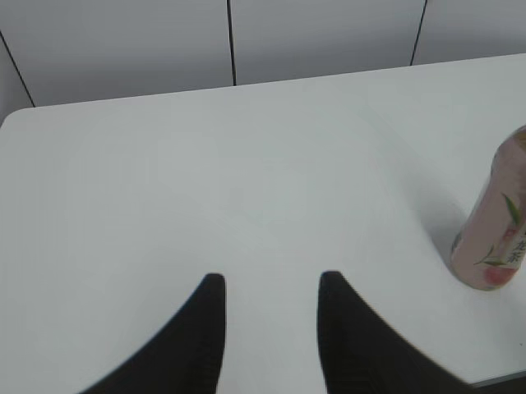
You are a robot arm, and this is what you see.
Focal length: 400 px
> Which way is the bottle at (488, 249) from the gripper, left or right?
Right
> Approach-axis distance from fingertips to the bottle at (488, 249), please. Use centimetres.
24.0 centimetres
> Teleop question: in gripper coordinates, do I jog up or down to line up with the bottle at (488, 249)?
Down
